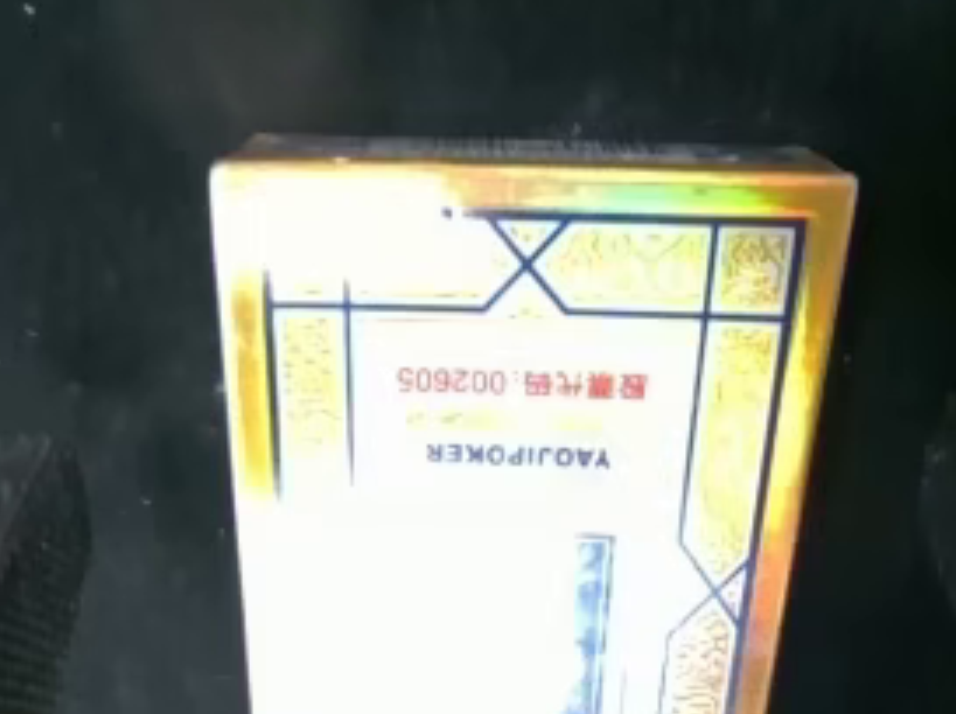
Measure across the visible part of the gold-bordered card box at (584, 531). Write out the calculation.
Actual size ≈ 5.9 cm
Opposite edges: (236, 518), (792, 540)
Apparent size = sqrt((792 - 236)^2 + (540 - 518)^2) = 556 px
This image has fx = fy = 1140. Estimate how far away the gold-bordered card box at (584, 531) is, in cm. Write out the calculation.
Depth = focal length * actual size / apparent size = 1140 * 5.9 / 556 = 12.1 cm
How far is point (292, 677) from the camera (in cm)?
13.1
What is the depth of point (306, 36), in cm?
11.7
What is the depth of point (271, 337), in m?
0.113
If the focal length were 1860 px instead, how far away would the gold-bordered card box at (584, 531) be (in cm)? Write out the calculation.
Depth = focal length * actual size / apparent size = 1860 * 5.9 / 556 = 19.7 cm
